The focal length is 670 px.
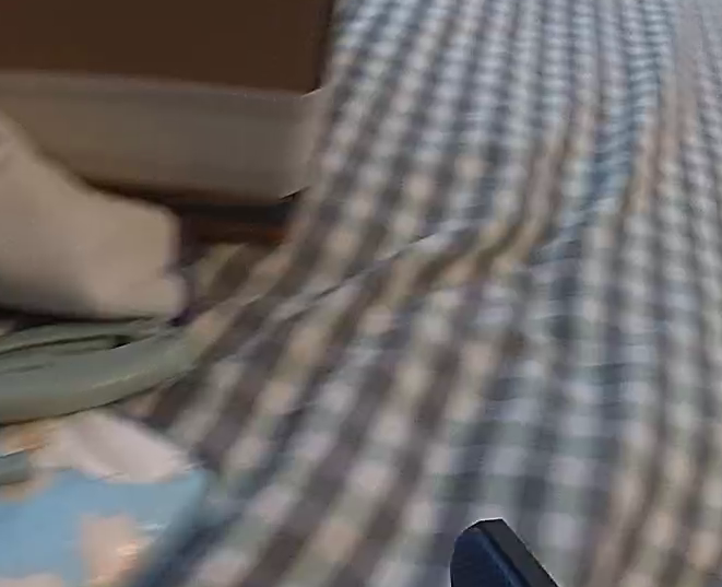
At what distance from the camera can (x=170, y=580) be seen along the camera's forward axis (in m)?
0.132

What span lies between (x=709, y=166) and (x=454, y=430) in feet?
0.756

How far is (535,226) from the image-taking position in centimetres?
26.6

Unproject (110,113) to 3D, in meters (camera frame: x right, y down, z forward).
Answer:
(-0.072, -0.054, 0.184)

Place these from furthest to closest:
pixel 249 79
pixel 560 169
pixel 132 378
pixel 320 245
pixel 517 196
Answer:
pixel 560 169
pixel 517 196
pixel 320 245
pixel 249 79
pixel 132 378

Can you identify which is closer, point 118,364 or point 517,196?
point 118,364

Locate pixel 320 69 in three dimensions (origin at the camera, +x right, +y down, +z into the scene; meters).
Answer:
(-0.009, -0.063, 0.184)

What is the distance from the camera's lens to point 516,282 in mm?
242

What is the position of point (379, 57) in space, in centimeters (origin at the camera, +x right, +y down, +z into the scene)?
(1.4, -11.7, 32.5)

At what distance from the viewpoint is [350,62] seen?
1.040 ft

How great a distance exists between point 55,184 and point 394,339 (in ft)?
0.362

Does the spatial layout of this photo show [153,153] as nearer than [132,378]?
No

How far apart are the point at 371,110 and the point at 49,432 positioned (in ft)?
0.680

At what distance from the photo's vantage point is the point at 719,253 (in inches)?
10.70

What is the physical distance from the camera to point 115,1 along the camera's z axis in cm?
15.8

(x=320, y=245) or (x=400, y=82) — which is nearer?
(x=320, y=245)

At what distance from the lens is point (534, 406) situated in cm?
19.6

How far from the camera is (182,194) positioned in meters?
0.214

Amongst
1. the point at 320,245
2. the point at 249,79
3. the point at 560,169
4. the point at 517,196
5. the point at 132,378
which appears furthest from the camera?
the point at 560,169

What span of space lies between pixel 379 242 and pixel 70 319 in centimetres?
11.4

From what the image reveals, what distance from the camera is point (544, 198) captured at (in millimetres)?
278

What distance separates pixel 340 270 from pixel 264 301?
0.031 metres

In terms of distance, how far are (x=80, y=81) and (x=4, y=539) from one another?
0.127 metres
